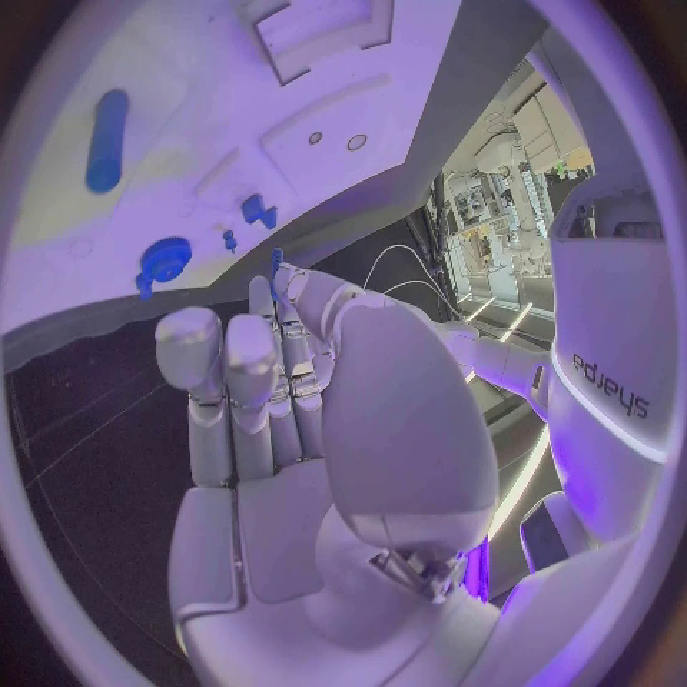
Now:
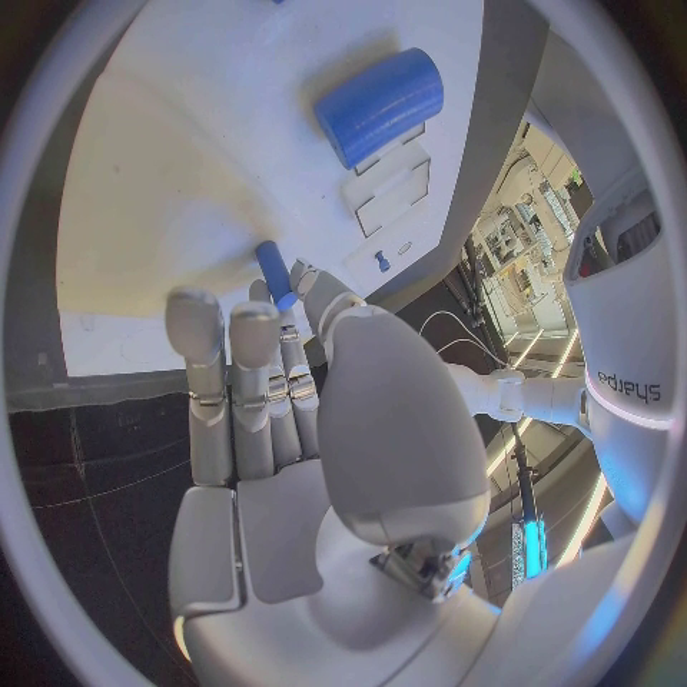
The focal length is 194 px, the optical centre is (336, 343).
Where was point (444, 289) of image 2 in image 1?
[405, 228]
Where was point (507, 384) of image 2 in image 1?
[460, 337]
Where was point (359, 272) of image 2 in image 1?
[290, 166]
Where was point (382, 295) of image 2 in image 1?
[329, 214]
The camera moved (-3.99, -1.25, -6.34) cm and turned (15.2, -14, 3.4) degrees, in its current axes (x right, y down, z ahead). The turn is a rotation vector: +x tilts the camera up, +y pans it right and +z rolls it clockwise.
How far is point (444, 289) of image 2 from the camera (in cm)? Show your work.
Match in image 1: (405, 228)
Lens distortion: too large to triangulate
Depth: about 70.3 cm
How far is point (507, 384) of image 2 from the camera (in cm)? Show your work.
Match in image 1: (460, 337)
Lens distortion: too large to triangulate
Depth: about 39.9 cm
